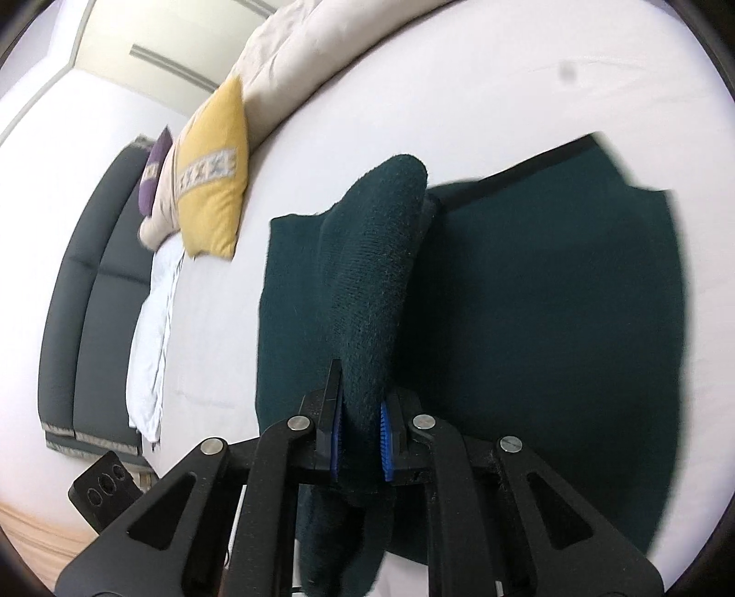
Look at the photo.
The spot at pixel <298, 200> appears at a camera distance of 0.438 metres.
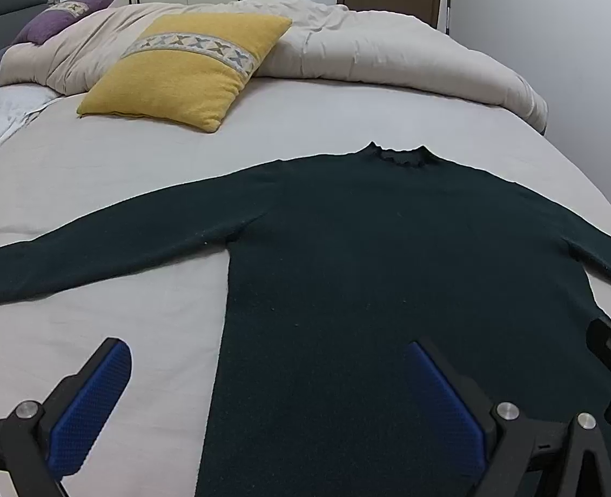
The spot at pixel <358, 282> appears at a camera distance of 0.337 metres.
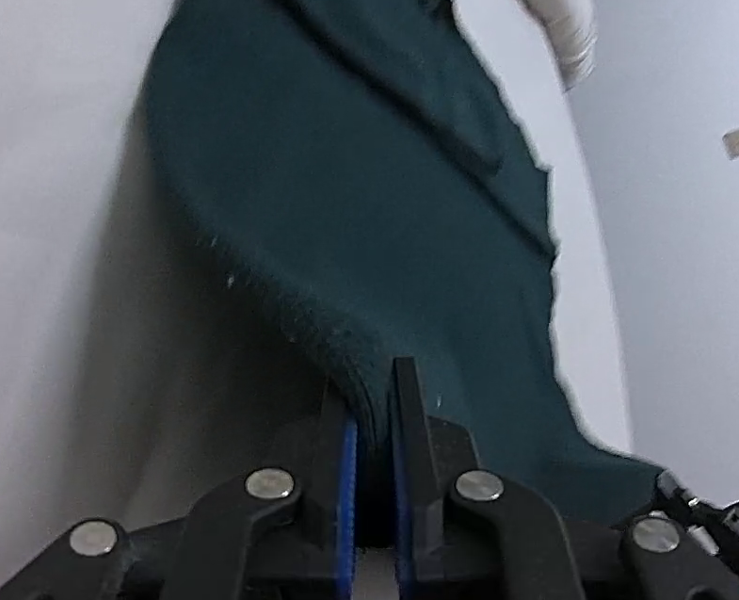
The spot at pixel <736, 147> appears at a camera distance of 1.374 metres.
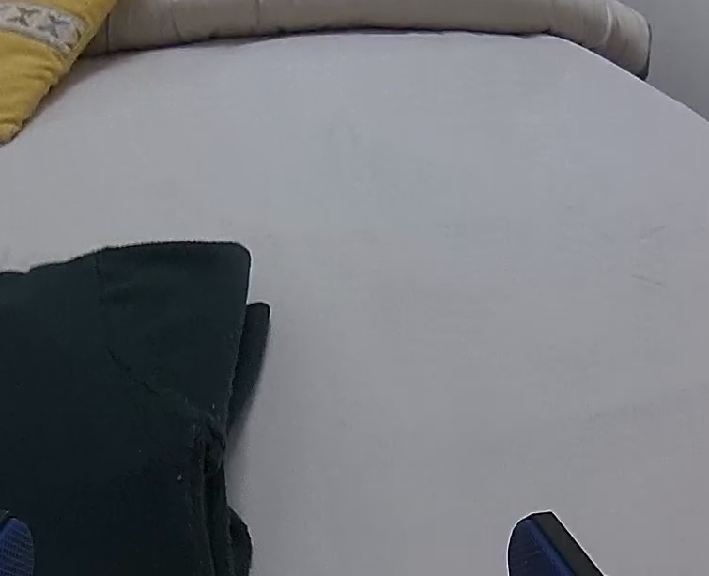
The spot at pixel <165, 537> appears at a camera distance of 0.178 metres.
